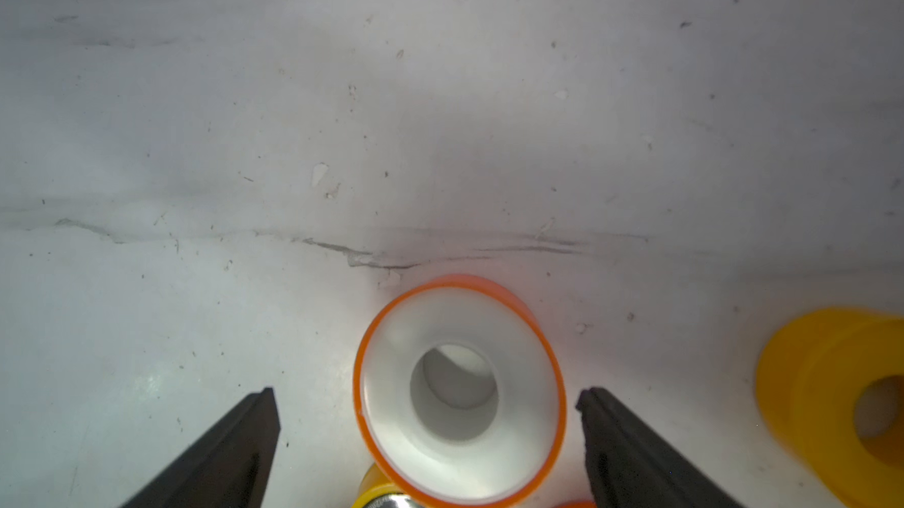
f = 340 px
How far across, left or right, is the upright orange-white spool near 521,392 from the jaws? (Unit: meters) right: 0.032 meters
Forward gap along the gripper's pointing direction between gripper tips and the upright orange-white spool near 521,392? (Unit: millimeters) 16 millimeters
